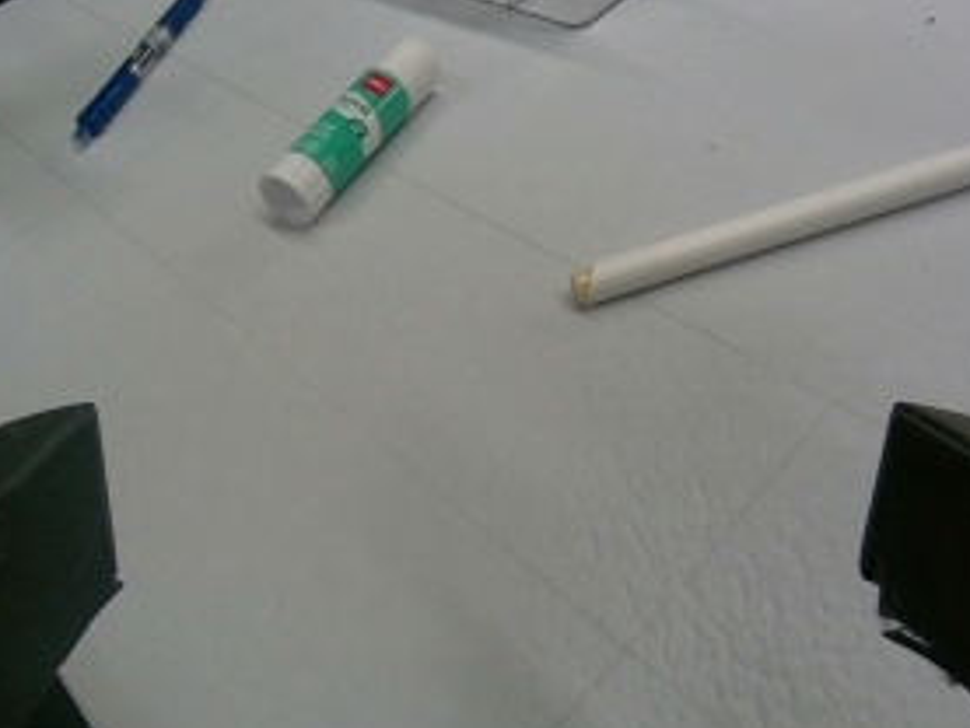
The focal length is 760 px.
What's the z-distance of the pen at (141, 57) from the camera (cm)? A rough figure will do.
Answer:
40
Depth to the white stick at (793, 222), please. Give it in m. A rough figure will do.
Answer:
0.24
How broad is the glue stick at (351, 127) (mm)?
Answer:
24
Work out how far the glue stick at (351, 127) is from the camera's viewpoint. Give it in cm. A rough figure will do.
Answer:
30
